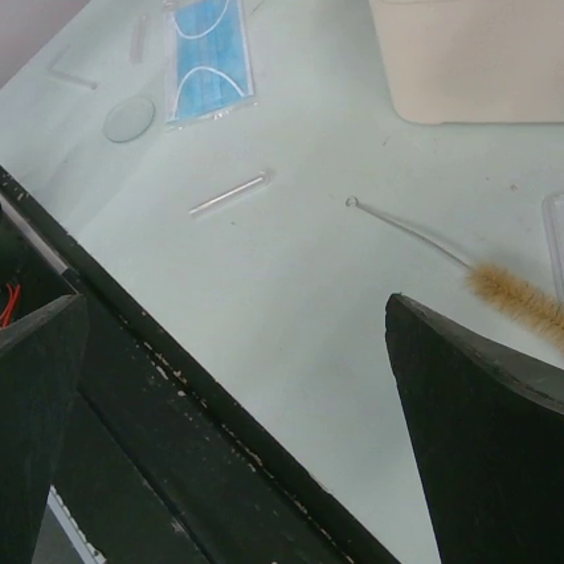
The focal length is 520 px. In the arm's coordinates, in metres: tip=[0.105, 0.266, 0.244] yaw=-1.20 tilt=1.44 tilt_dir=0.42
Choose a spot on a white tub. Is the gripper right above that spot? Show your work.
White tub: at (506, 24)
Where the gripper would land: (369, 444)
Error right in the image ≈ 0.131 m
Error up in the image ≈ 0.212 m
Image right, in the arm's axes = (cos(yaw), sin(yaw)) = (cos(-1.20), sin(-1.20)) = (0.362, -0.932)
Image up, in the arm's axes = (-sin(yaw), cos(yaw)) = (0.932, 0.362)
Move = error right × image right + error up × image up = 0.131 × (0.362, -0.932) + 0.212 × (0.932, 0.362) = (0.245, -0.045) m
Target = tip + move = (0.105, 0.266) + (0.245, -0.045) = (0.350, 0.221) m
Length of the move = √(0.245² + (-0.045)²) = 0.249 m
Lined up (within 0.02 m)? 0.249 ≥ 0.02, so no
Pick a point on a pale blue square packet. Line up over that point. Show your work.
Pale blue square packet: at (209, 70)
Where the gripper would land: (369, 444)
Error right in the image ≈ -0.110 m
Error up in the image ≈ 0.376 m
Image right, in the arm's axes = (cos(yaw), sin(yaw)) = (cos(-1.20), sin(-1.20)) = (0.362, -0.932)
Image up, in the arm's axes = (-sin(yaw), cos(yaw)) = (0.932, 0.362)
Move = error right × image right + error up × image up = -0.110 × (0.362, -0.932) + 0.376 × (0.932, 0.362) = (0.311, 0.239) m
Target = tip + move = (0.105, 0.266) + (0.311, 0.239) = (0.416, 0.505) m
Length of the move = √(0.311² + 0.239²) = 0.392 m
Lined up before the move (within 0.02 m)? 0.392 ≥ 0.02, so no
